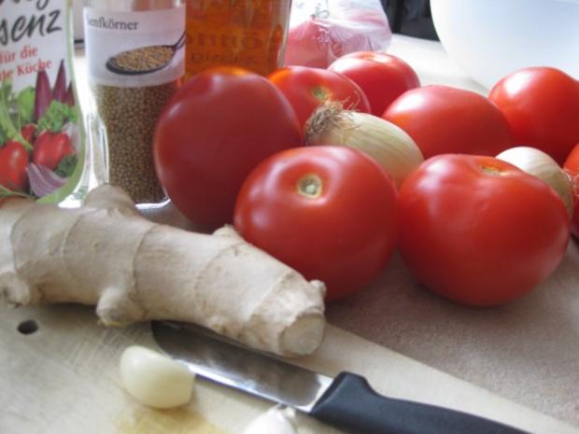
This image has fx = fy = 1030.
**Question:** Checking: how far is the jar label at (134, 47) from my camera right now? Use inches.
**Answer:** Maybe 19 inches.

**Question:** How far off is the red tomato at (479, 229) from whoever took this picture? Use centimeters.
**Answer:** About 44 centimeters from the camera.

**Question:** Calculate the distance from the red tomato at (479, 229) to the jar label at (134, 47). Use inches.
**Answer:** My estimate is 7 inches.

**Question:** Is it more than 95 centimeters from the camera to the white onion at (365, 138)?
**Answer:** no

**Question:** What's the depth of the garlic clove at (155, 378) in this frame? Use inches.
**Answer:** Approximately 15 inches.

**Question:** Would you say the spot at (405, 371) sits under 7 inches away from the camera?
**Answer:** no

